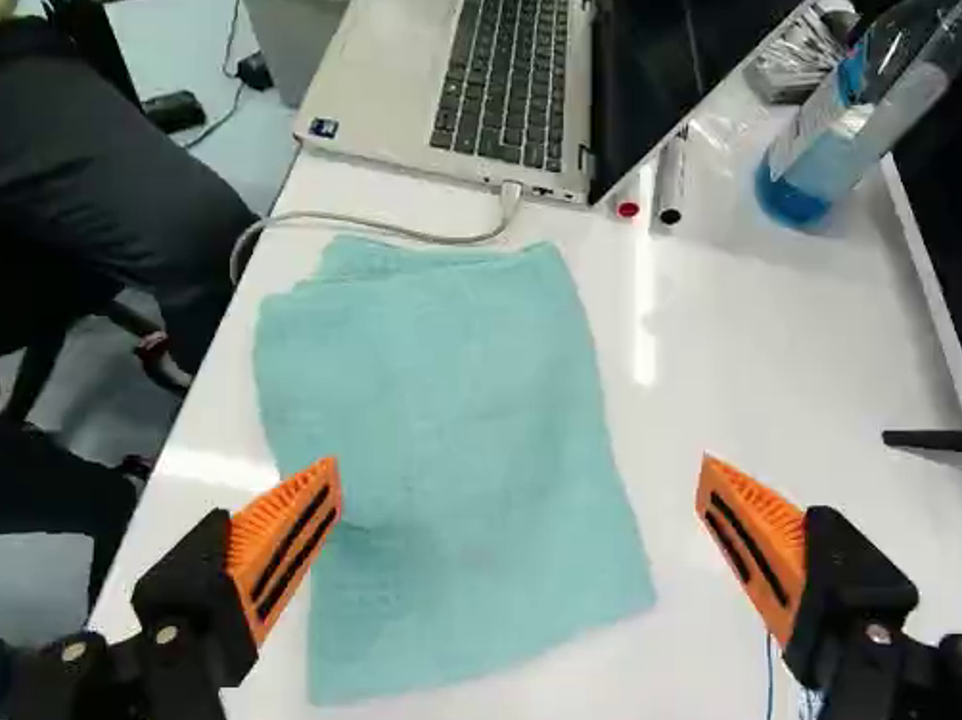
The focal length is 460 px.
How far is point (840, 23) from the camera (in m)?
0.55
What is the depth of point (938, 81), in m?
0.30
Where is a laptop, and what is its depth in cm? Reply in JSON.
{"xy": [504, 73], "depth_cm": 39.7}
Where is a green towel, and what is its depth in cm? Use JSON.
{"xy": [447, 429], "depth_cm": 24.0}
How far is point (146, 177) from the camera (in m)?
0.47
